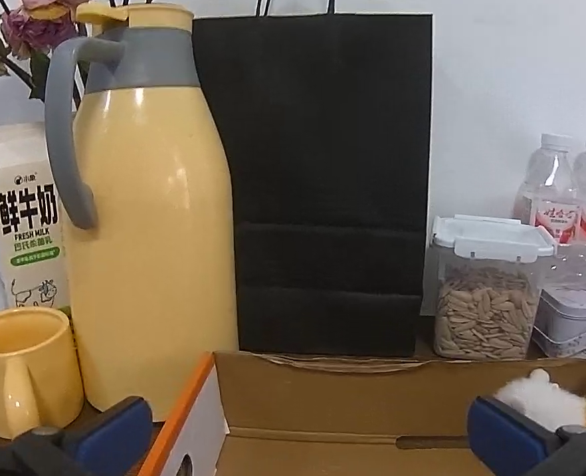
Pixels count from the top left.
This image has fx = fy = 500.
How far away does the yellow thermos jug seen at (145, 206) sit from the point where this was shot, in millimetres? 328 mm or so.
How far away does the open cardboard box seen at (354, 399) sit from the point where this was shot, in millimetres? 330 mm or so.
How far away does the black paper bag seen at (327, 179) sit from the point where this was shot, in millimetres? 458 mm or so.
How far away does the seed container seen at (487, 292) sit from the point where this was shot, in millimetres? 441 mm or so.
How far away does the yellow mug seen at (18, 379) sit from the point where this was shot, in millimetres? 292 mm or so.
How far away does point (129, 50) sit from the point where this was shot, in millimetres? 323 mm or so.
